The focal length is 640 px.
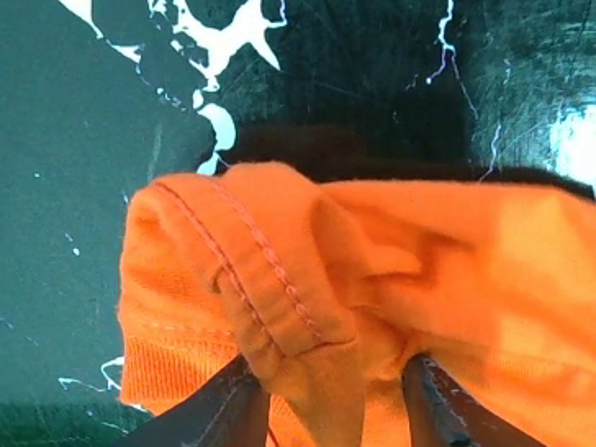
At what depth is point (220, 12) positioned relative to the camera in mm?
133

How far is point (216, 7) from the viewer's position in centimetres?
13.3

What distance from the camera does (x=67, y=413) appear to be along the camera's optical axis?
0.562 feet

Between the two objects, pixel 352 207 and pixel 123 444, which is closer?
pixel 123 444

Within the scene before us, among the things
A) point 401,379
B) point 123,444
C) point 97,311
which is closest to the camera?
point 123,444

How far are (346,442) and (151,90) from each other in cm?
8.5

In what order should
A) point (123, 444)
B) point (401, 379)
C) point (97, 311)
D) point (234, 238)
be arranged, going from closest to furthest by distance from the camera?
1. point (123, 444)
2. point (234, 238)
3. point (401, 379)
4. point (97, 311)

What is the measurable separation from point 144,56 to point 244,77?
0.070ft

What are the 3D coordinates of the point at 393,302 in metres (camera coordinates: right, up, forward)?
(0.020, -0.017, 0.133)

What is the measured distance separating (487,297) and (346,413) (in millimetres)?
38

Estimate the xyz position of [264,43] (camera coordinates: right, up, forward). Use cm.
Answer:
(-0.6, 3.6, 13.3)

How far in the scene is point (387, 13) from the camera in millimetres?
127

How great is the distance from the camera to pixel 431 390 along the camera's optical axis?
111 millimetres

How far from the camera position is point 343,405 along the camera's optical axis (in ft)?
0.422

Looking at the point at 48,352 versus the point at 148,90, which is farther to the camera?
the point at 48,352

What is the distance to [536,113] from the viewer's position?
0.415 ft

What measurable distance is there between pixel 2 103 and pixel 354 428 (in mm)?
104

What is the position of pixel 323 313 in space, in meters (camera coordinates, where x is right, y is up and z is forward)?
(0.005, -0.017, 0.120)

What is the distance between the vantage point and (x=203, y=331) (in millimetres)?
141

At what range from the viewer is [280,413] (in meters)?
0.146

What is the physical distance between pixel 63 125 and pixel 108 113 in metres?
0.011

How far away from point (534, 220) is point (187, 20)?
8.1 centimetres

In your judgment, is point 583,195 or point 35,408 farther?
point 35,408
